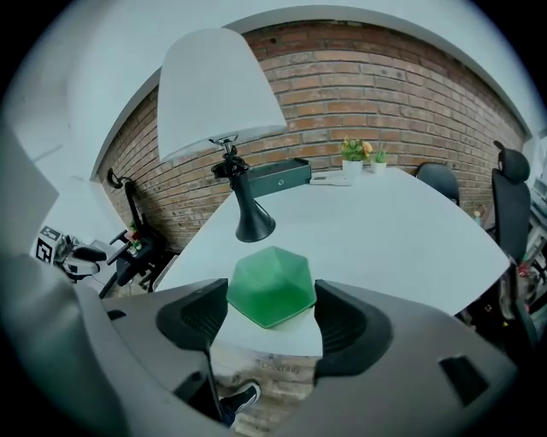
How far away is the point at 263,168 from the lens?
0.50 m

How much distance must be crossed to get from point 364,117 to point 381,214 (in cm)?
46.9

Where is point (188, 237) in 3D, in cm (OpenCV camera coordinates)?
(-78.3, 18.8, 109.7)

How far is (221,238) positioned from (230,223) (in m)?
0.06

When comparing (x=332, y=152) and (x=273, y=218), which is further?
(x=332, y=152)

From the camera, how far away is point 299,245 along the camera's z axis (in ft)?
0.79

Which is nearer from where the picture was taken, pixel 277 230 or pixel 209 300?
pixel 209 300

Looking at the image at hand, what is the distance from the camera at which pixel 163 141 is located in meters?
0.12

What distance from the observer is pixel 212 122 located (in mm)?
107

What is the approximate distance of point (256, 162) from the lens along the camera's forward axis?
0.61m

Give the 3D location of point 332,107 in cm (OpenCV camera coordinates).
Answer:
(25.3, -45.6, 41.4)

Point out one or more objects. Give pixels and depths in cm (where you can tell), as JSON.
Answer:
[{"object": "green faceted cup", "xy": [271, 295]}, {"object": "small flower pot", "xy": [355, 151], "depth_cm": 36.6}, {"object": "white-shaded lamp", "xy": [220, 90]}, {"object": "black box", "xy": [275, 177], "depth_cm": 43.7}]

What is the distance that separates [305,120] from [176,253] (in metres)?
1.77

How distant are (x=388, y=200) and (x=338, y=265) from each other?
27.3 centimetres

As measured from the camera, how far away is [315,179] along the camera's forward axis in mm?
445

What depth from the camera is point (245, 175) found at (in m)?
0.24

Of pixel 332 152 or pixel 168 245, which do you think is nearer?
pixel 332 152

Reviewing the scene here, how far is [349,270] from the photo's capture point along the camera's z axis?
0.17 metres
